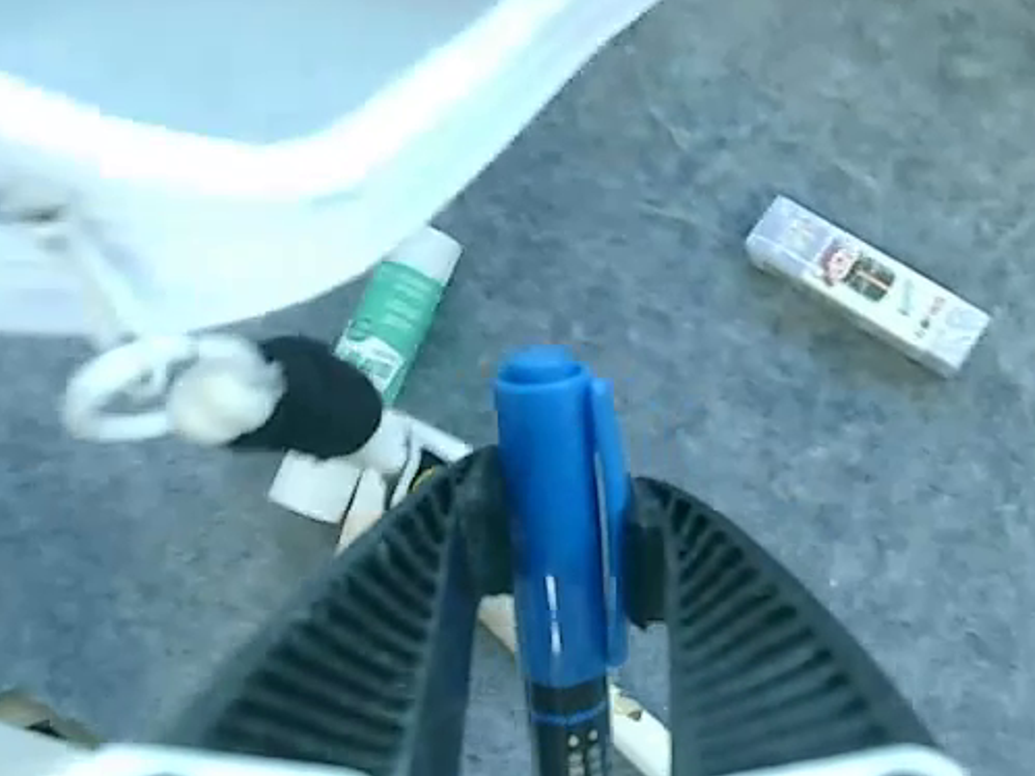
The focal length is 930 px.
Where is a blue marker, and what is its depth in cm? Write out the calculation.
Location: (563, 461)
Opposite edges: (514, 583), (617, 573)
Apparent span = √((617 − 514)² + (583 − 573)²) = 103 px
True span ≈ 1.4 cm
Depth = focal length × true span / apparent span = 930 × 1.4 / 103 = 12.6 cm
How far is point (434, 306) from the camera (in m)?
0.247
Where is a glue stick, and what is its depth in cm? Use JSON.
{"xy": [386, 326], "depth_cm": 24.0}
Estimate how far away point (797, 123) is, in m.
0.254
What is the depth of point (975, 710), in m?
0.207
